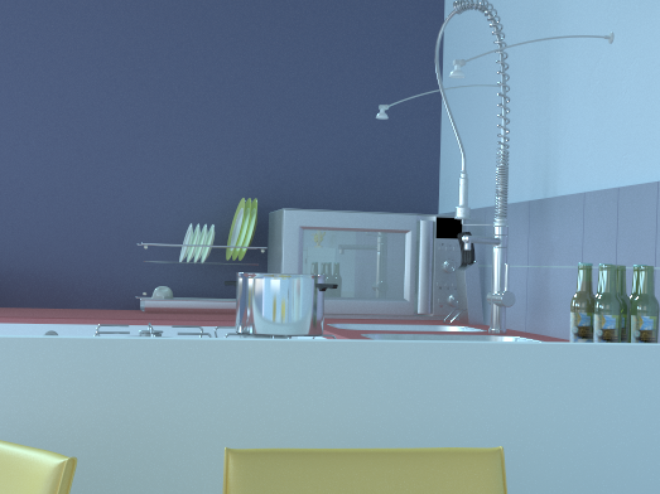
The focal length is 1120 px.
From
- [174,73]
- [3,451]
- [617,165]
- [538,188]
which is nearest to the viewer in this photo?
[3,451]

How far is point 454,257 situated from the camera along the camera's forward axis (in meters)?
3.70

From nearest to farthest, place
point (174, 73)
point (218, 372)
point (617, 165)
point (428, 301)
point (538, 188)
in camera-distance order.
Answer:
point (218, 372)
point (617, 165)
point (538, 188)
point (428, 301)
point (174, 73)

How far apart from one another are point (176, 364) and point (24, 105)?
234 cm

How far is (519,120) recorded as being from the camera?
10.7 ft

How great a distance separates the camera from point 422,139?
4.08 m

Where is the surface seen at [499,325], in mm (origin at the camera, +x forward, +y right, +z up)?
(2979, 455, -212)

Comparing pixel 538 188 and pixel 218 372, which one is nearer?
pixel 218 372

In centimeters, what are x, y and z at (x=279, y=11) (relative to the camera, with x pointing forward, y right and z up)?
(399, -17, 83)

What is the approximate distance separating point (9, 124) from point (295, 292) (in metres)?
2.21

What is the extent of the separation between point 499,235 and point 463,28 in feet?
3.70

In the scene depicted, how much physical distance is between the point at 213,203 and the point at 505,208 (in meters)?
1.29

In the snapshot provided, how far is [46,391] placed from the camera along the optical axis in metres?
1.70

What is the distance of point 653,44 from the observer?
2.44 m

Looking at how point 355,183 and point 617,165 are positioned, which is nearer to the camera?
point 617,165

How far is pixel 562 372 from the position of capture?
6.05 ft

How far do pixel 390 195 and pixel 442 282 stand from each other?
0.50m

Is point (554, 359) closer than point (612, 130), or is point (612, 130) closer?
point (554, 359)

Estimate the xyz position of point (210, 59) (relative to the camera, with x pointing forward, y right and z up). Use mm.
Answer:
(3946, -412, 648)

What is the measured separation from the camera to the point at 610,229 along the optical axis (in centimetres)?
258

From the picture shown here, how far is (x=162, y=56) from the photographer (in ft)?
12.9

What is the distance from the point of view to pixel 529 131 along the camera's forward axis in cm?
318

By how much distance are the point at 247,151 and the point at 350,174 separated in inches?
14.6
